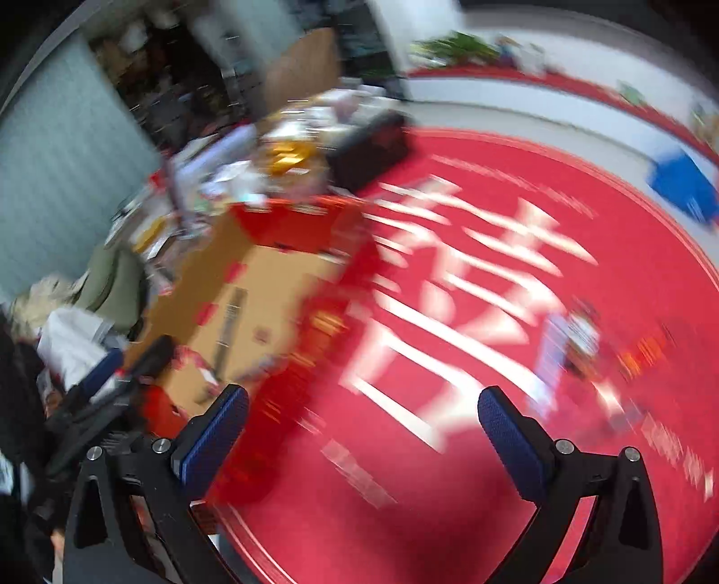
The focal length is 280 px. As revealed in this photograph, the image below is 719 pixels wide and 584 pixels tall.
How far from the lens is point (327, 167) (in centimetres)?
35.0

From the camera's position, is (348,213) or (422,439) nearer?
(422,439)

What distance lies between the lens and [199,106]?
2.558 m

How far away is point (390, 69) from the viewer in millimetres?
1453

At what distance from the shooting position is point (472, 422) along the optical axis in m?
0.189

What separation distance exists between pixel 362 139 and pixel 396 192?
0.093 m

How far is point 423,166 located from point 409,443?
388mm

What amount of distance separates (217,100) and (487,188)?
4.109 metres

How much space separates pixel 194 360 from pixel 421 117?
1839mm

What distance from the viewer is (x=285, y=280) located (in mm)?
347

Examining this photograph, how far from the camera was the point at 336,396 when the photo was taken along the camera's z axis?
0.241 m

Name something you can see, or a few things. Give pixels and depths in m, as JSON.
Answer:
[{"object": "box", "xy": [211, 265], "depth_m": 0.358}, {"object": "red mat", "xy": [450, 472], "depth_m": 0.174}]

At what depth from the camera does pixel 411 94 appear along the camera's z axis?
4.977 ft

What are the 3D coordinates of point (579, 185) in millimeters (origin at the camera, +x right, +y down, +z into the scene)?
(302, -170, 270)

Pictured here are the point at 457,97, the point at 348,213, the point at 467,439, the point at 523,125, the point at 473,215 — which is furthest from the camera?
the point at 457,97

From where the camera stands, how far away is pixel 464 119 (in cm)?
134.4

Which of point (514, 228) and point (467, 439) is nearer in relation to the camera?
point (467, 439)

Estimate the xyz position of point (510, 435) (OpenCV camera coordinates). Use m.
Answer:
(0.052, 0.045, 0.079)
